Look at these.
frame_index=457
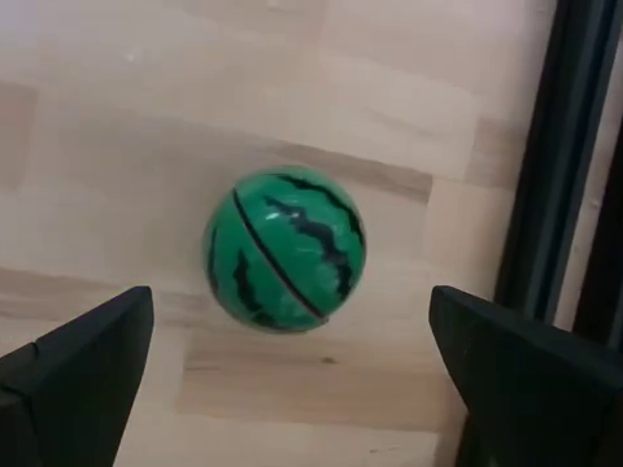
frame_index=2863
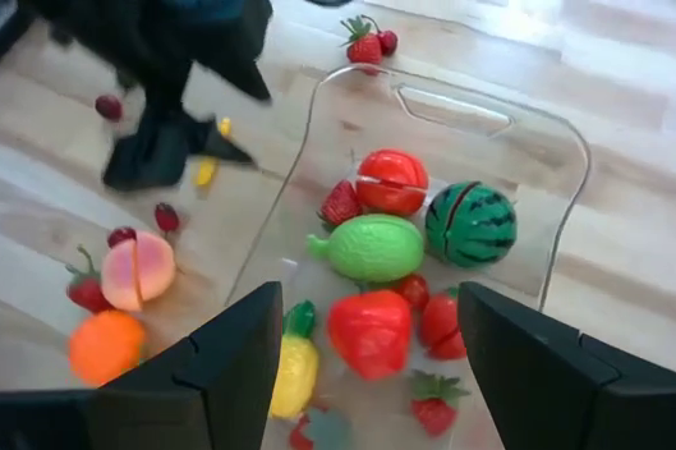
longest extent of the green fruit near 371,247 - 0.085 m.
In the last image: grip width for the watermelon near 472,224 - 0.059 m.
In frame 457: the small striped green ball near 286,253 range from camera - 0.136 m.
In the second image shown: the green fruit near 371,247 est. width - 0.046 m.
